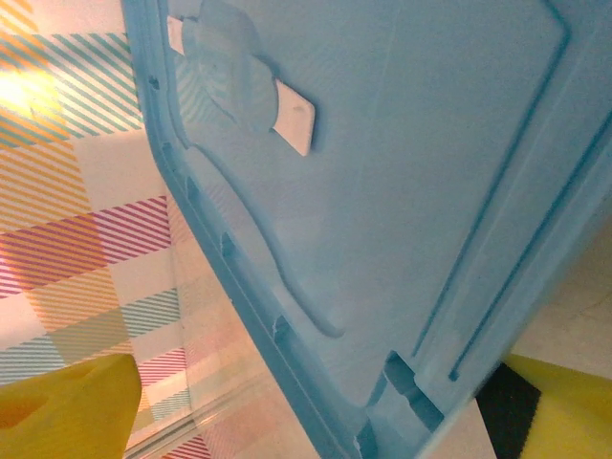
which farther pixel [259, 157] or pixel [168, 277] ... pixel [168, 277]
range to pixel [206, 330] (centimetres) ... 47
pixel [590, 404]–pixel [168, 277] distance (centimetres) ... 52
sensor-to-pixel [91, 197] distance (centimetres) ... 38
pixel [91, 197] distance from pixel [259, 157] (centimetres) ... 27
